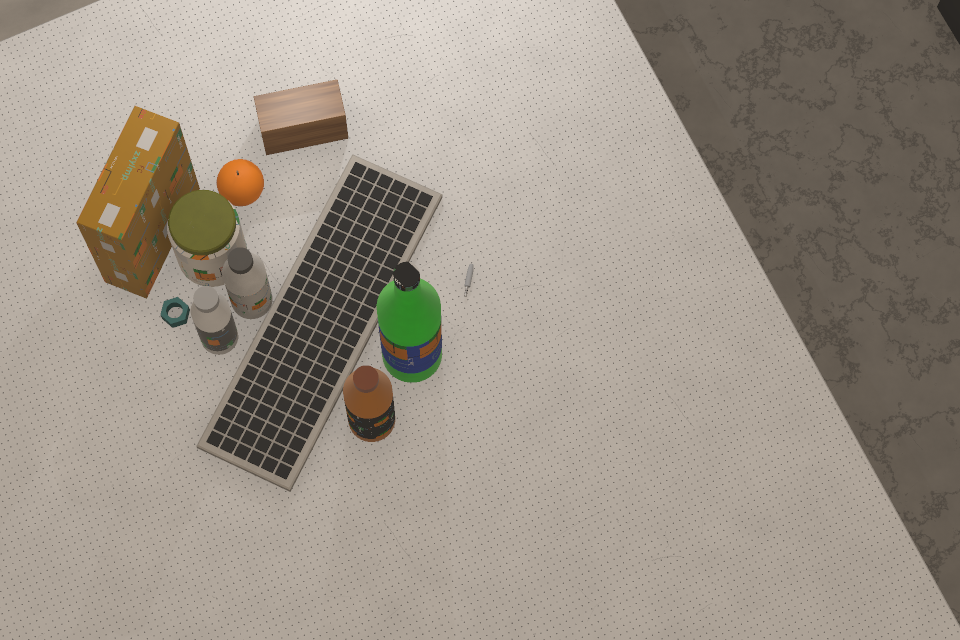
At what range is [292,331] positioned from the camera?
2.648 meters

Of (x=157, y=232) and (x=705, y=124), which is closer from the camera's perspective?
(x=157, y=232)

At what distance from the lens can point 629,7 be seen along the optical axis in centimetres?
355.0

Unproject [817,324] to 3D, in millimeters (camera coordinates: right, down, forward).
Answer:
(542, 7, 3376)

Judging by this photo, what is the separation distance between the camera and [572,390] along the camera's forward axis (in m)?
2.645

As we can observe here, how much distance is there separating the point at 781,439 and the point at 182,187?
0.815m

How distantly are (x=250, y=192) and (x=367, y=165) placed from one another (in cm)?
15.8

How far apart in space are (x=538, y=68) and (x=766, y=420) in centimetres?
55.9

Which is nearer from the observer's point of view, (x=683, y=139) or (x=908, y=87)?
(x=683, y=139)

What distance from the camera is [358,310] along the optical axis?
2.661 m

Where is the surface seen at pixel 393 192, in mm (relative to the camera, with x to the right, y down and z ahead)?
(-112, -164, 2712)

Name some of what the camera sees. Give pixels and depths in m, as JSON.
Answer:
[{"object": "block", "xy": [301, 117], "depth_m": 2.676}, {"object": "nut", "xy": [172, 304], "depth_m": 2.664}]

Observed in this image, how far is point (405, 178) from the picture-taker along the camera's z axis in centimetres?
271.9

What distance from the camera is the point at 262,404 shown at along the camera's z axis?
2.618 meters

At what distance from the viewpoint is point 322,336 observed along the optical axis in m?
2.647

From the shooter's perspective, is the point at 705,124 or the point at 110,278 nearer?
the point at 110,278

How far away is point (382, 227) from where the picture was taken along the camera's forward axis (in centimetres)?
269.3

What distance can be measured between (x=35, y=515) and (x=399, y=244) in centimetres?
56.6
